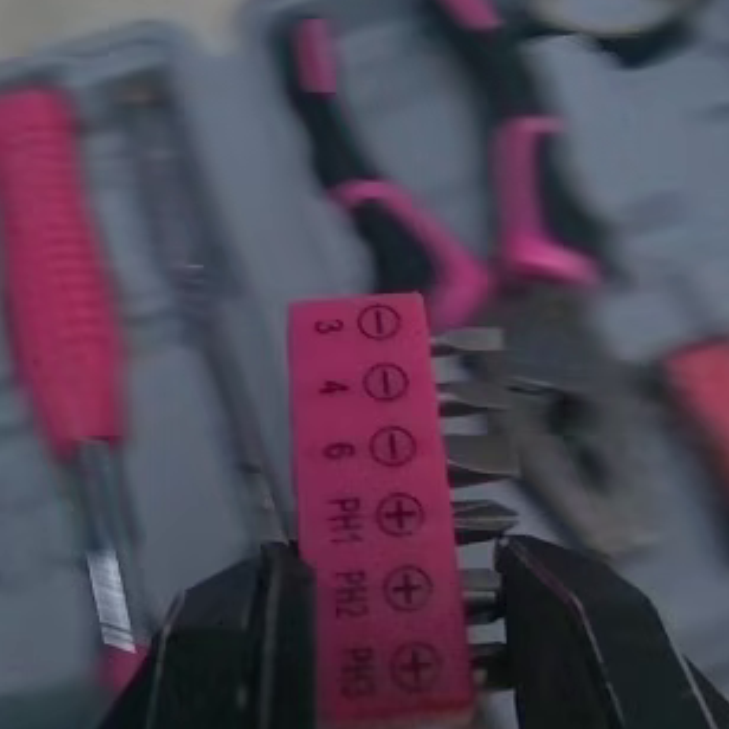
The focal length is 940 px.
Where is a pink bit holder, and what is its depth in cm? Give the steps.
Location: (372, 500)
Endpoints: (296, 522), (451, 503)
Apparent size = sqrt((451 - 296)^2 + (522 - 503)^2) = 156 px
Actual size: about 1.6 cm
Depth = focal length * actual size / apparent size = 940 * 1.6 / 156 = 9.6 cm
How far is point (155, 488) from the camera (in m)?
0.174
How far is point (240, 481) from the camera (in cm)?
17.4
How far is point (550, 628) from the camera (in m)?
0.082
